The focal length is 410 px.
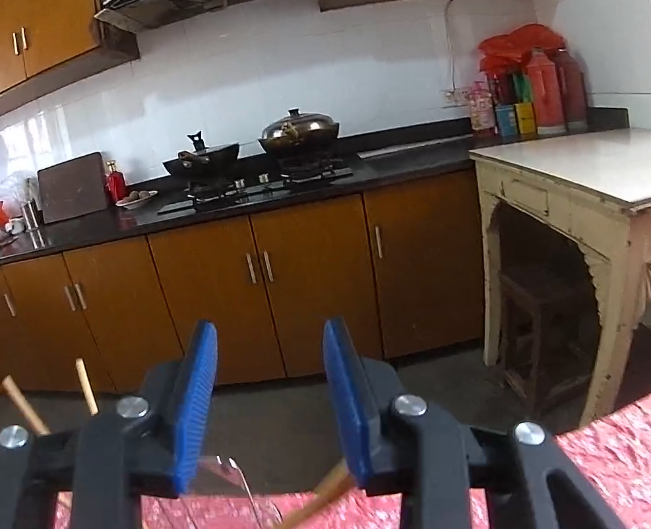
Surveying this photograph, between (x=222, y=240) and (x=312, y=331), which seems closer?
(x=222, y=240)

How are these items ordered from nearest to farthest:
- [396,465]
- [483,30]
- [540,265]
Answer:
[396,465] → [540,265] → [483,30]

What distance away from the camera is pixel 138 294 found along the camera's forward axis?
1.392m

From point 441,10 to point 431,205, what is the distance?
1.054 metres

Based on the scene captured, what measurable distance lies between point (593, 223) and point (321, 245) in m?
0.889

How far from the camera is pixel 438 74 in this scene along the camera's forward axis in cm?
171.3

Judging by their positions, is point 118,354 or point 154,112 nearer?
point 118,354

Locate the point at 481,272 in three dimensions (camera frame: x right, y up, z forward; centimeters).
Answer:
(58.2, -3.8, 143.6)

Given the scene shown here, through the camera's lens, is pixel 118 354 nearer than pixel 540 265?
No

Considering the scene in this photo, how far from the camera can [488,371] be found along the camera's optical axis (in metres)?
1.426

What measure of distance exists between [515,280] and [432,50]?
46.31 inches

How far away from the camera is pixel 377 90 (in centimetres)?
173.1

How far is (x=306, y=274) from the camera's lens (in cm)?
139.7

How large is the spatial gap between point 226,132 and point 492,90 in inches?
49.77

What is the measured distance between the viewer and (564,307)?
0.979 m

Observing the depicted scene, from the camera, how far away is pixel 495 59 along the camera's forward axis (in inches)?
62.07

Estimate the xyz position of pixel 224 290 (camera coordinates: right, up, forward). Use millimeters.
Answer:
(-355, -94, 1403)

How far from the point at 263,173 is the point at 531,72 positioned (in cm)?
121.4

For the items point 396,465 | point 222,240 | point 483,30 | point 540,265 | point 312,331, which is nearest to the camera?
point 396,465

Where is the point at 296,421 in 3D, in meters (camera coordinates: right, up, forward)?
(-0.090, -0.559, 1.362)

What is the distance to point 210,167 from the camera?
1.443m

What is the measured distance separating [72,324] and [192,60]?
1301mm

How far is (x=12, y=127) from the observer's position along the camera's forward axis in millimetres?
1653
